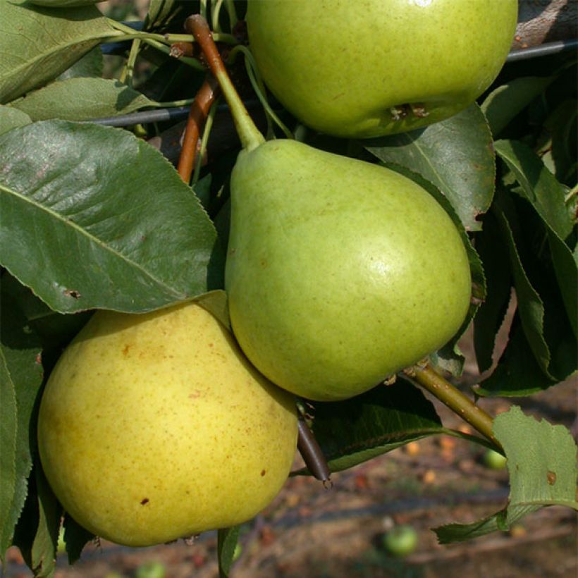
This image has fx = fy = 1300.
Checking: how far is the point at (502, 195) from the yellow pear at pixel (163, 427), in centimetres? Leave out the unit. 14.9
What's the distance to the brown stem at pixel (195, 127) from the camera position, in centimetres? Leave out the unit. 37.9
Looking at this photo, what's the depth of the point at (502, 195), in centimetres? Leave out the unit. 43.1
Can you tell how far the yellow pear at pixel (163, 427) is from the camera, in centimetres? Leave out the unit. 35.1
